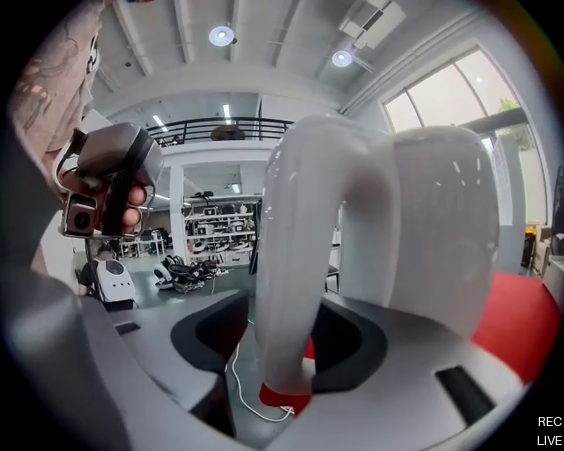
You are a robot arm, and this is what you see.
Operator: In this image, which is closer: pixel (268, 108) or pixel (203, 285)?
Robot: In this photo, of pixel (268, 108) and pixel (203, 285), the one closer to the camera is pixel (203, 285).
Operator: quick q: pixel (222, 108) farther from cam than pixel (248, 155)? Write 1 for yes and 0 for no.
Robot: 1
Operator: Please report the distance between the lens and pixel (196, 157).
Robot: Measured from the camera, pixel (196, 157) is 2.22 meters away.
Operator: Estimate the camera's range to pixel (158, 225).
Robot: From the look of it, pixel (158, 225) is 4.32 meters from the camera.
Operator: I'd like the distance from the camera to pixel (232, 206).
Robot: Pixel (232, 206) appears at a camera distance of 2.56 meters.
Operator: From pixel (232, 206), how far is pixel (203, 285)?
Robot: Taking depth into account, pixel (232, 206) and pixel (203, 285) are 1.55 meters apart.
